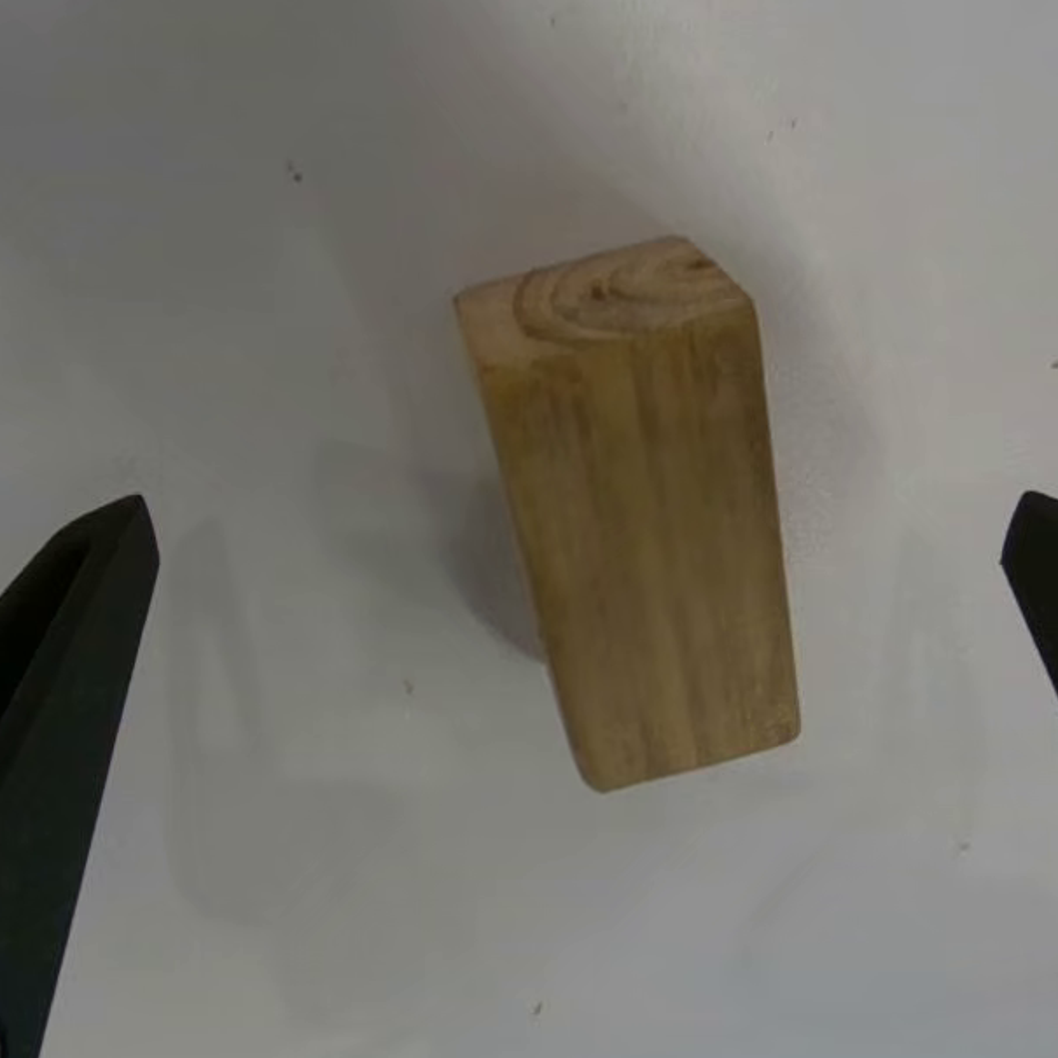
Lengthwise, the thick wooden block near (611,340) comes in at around 6.4 centimeters.
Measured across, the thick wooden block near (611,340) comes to 2.9 centimeters.
